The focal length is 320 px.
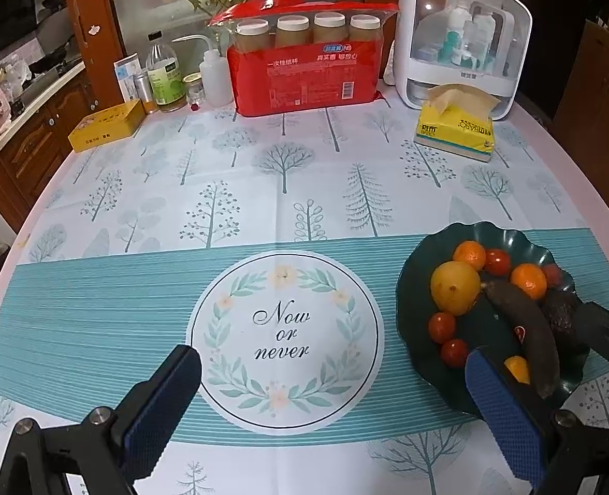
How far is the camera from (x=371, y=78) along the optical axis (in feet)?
1.801

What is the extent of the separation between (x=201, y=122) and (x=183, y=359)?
0.599 m

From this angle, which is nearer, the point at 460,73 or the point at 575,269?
the point at 575,269

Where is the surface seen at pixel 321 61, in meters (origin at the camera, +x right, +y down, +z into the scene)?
(0.025, -0.332, 0.499)

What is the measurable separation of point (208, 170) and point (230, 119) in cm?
16.4

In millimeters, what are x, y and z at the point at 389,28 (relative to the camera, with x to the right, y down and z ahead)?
(175, -484, 560)

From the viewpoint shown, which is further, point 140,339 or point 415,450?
point 140,339

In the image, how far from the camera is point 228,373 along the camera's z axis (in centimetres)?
28.6

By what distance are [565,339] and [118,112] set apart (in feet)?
2.864

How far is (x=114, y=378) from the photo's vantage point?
282mm

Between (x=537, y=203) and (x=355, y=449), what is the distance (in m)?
0.444

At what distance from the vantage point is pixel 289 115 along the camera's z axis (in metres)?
0.578

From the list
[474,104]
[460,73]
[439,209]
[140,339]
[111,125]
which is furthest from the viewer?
[111,125]

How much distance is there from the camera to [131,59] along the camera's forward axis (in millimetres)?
598

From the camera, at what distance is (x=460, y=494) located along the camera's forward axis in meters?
0.192

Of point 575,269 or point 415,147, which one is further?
point 415,147

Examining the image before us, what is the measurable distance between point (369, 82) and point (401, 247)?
0.377m

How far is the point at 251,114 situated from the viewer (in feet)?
1.887

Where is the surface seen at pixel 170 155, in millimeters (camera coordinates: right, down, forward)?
(-244, -167, 526)

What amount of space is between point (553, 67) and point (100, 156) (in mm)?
3079

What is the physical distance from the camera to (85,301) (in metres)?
0.345

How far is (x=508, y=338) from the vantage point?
274mm

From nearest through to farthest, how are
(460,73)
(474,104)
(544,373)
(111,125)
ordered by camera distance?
(544,373)
(474,104)
(460,73)
(111,125)
